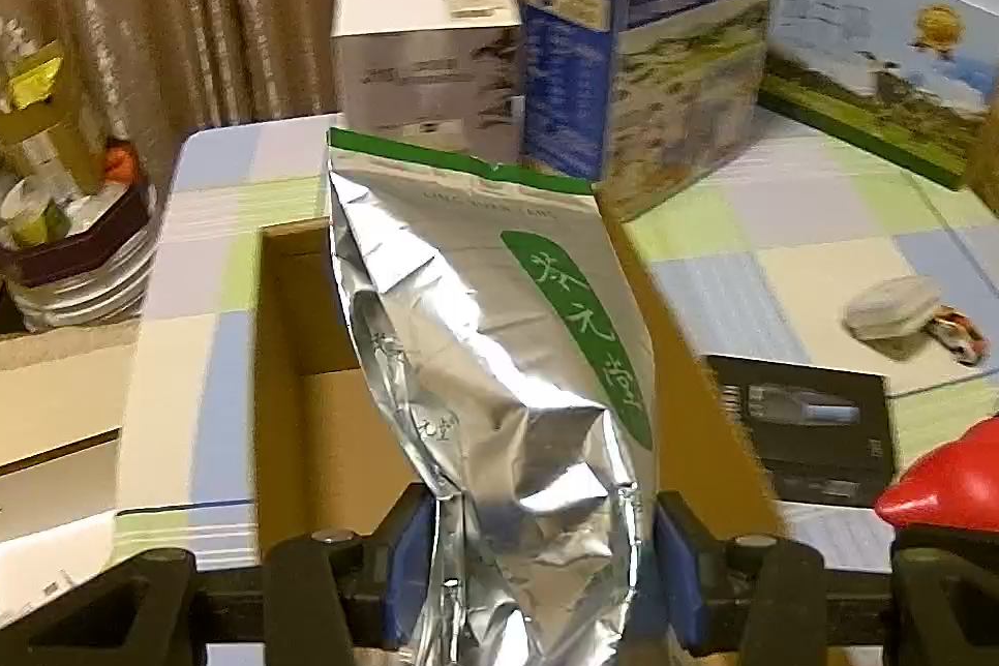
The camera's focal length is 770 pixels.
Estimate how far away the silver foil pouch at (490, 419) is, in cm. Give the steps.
Real size ≈ 4.9 cm
Opposite edges: (397, 436), (652, 392)
Size in the image = √((652 − 397)² + (436 − 392)²) = 259 px
Depth = focal length × real size / size in the image = 770 × 4.9 / 259 = 14.6 cm
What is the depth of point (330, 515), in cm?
43.9
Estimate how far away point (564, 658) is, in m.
0.121
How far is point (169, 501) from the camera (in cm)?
43.9
